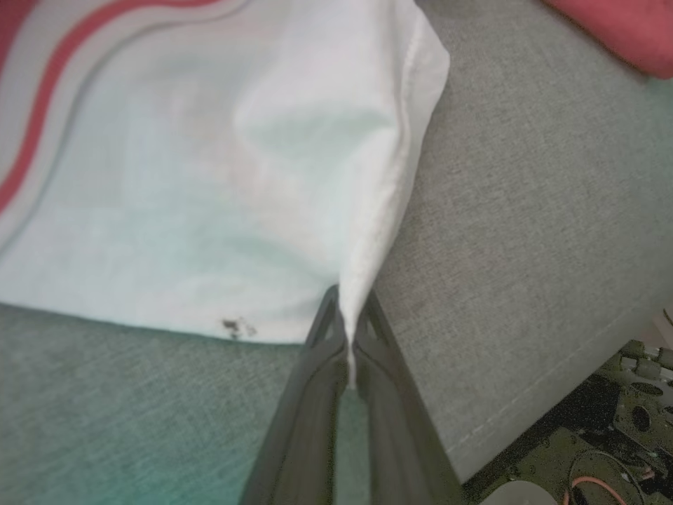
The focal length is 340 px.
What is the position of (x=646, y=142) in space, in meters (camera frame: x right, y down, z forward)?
(0.149, -0.053, 0.156)

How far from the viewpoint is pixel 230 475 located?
7.9cm

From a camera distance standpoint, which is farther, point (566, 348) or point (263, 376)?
point (566, 348)

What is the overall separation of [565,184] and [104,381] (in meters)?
0.164

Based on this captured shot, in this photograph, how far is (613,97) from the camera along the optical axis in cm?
15.4

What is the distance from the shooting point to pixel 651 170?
0.499 feet

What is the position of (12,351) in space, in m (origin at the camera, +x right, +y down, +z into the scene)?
(-0.071, 0.022, 0.074)

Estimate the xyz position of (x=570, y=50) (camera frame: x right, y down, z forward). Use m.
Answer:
(0.106, -0.092, 0.151)

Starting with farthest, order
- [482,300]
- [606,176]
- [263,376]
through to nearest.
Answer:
[606,176], [482,300], [263,376]

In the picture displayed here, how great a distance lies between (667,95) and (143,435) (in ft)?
0.893

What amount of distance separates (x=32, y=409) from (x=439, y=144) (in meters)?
0.131

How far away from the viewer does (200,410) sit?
0.081 m

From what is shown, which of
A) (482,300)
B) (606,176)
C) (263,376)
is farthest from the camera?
(606,176)

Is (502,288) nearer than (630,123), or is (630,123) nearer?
(502,288)

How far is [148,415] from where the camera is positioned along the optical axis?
7.8cm

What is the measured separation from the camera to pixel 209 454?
3.13 inches

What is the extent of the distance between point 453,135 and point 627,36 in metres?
0.118

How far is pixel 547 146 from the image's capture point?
133mm

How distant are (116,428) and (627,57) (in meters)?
0.250

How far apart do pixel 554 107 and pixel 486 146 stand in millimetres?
45

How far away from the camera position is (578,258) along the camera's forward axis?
12.6cm

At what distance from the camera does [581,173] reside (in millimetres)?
136

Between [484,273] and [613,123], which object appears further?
[613,123]
